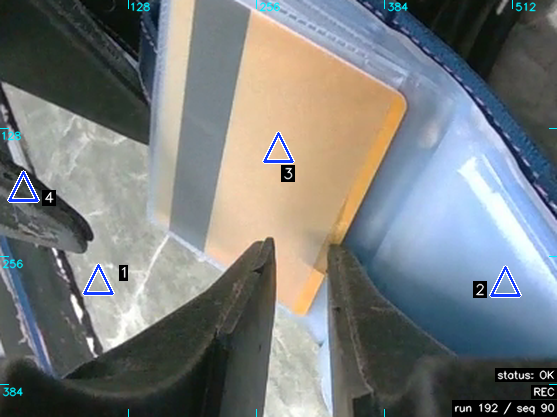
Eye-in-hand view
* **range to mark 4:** 15.2 cm
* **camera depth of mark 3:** 13.6 cm
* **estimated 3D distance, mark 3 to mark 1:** 18.3 cm
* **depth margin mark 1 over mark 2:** 19.1 cm
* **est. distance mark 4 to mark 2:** 11.3 cm
